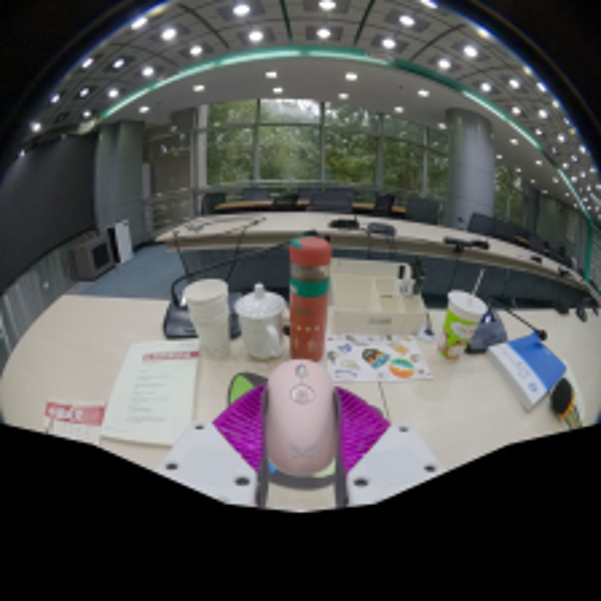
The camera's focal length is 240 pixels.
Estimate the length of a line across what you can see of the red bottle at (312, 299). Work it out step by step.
Actual size: about 5.5 cm
Edge pixels: (291, 299), (325, 299)
Size in pixels = 325 - 291 = 34 px
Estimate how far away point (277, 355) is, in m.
0.428
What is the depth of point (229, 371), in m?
0.399
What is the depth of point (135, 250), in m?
3.997
